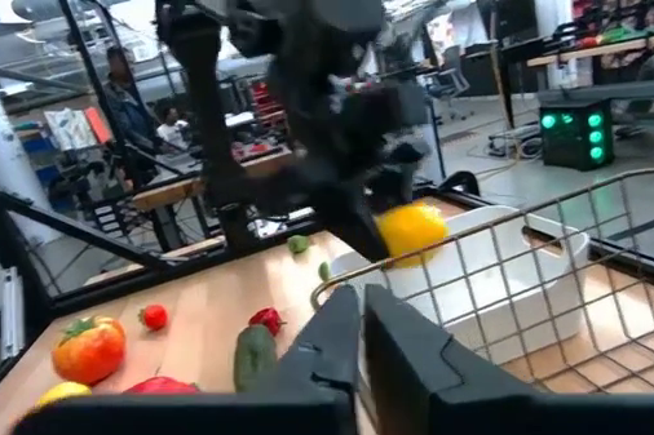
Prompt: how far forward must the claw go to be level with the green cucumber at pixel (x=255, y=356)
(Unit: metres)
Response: 0.225 metres

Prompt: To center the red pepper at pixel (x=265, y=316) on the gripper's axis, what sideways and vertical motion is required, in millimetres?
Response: 71 millimetres to the left, then 201 millimetres down

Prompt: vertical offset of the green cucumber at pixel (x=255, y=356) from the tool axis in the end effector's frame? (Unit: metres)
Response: 0.187 metres down

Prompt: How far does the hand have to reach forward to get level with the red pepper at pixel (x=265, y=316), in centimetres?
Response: 31.4 centimetres

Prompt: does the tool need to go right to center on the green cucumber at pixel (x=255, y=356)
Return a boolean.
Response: False

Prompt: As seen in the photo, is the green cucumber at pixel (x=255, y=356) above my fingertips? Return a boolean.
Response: False

